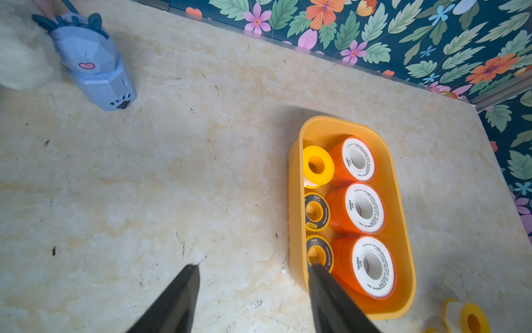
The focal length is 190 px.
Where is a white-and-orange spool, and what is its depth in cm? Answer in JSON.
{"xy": [352, 156], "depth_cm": 30.3}
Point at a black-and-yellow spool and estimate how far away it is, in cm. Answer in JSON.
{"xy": [316, 206], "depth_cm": 29.2}
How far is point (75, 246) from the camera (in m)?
0.211
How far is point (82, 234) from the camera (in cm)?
21.6
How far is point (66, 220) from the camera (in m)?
0.216
